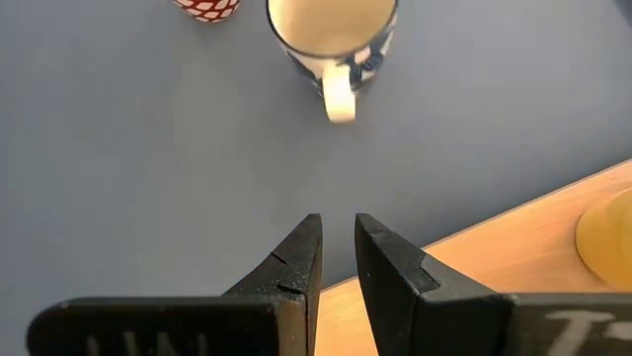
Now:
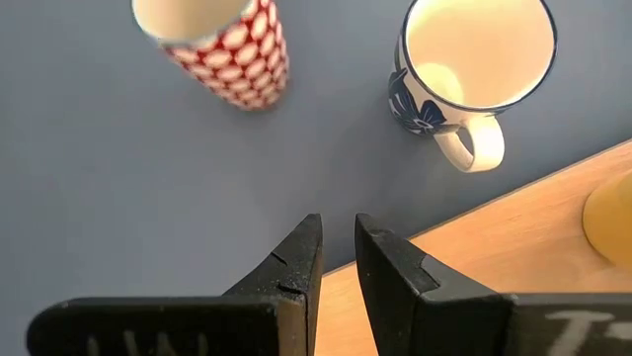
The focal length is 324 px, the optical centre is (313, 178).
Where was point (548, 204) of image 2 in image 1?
[543, 223]
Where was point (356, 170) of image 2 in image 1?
[362, 188]
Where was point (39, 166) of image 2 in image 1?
[61, 178]
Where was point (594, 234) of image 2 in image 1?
[586, 253]
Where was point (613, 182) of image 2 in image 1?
[603, 204]
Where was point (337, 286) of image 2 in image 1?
[344, 297]
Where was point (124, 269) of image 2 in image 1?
[140, 278]
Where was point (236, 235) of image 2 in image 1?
[247, 248]
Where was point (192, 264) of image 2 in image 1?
[204, 275]
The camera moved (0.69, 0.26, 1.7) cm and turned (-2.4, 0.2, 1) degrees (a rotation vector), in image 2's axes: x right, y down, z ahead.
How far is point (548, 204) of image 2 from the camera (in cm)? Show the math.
Match in image 1: (543, 223)
Lens distortion: small
Without the rotation = (543, 223) rotated by (2.4, -0.2, -1) degrees = (541, 205)
Disparity in x = 541 − 548 = -7 px, too small to triangulate
Depth by eye ≈ 23.1 cm
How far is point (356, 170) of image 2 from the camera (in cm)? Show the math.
Match in image 1: (362, 188)
Lens distortion: small
Without the rotation = (362, 188) rotated by (2.4, -0.2, -1) degrees = (361, 174)
Disparity in x = 361 − 356 = 5 px, too small to triangulate
Depth by eye ≈ 28.6 cm
